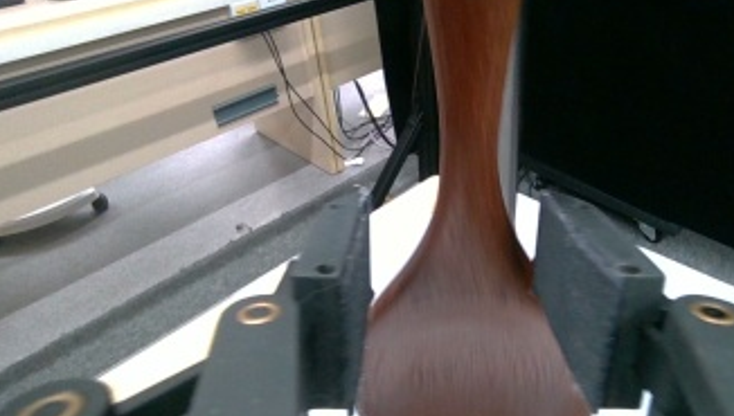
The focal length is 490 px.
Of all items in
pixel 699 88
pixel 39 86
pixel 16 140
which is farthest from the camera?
pixel 16 140

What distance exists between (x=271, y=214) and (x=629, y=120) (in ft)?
3.593

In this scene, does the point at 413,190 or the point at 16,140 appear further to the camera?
the point at 16,140

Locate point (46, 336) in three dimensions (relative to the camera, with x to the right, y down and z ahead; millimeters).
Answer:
(-821, 330, 1306)

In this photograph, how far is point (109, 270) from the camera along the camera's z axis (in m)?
1.482

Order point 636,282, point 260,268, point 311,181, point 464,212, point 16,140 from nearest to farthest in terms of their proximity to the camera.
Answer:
1. point 636,282
2. point 464,212
3. point 16,140
4. point 260,268
5. point 311,181

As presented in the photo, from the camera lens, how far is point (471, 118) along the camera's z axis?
0.316 ft

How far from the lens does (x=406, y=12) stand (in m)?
1.347

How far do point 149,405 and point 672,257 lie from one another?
1.490 metres

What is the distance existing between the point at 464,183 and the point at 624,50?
1205mm

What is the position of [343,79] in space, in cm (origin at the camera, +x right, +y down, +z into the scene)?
(-7.6, -42.9, 163.7)

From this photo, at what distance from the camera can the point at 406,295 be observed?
125mm

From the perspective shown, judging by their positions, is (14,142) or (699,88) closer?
(699,88)

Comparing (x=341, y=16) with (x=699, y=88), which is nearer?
(x=699, y=88)

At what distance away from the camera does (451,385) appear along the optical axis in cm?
12.0

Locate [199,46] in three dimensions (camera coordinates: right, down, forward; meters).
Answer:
(-0.338, -0.329, 1.009)

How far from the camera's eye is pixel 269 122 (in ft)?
6.416

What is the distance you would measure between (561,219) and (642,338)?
1.07 inches

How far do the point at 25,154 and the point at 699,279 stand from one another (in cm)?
133.3

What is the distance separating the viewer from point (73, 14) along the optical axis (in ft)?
3.659

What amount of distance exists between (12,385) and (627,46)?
164.8 centimetres

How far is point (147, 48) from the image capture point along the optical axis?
948 mm

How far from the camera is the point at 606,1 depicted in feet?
3.486
